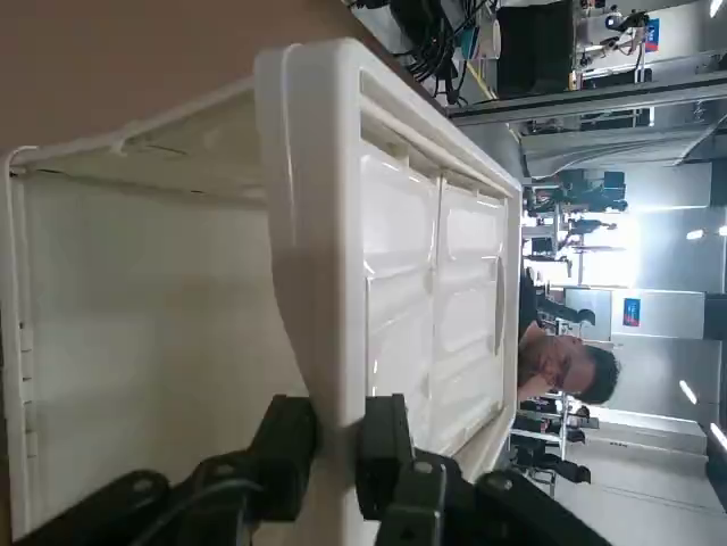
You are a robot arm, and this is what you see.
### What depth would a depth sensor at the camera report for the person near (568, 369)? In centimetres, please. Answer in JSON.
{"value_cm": 134}

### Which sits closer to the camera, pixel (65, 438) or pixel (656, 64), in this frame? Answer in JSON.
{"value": "pixel (65, 438)"}

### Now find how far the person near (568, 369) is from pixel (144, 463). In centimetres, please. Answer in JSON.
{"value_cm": 128}

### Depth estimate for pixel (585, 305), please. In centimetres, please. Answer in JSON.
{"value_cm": 626}

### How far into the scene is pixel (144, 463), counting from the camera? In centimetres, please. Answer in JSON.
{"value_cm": 33}

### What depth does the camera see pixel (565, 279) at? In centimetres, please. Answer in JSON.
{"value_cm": 632}

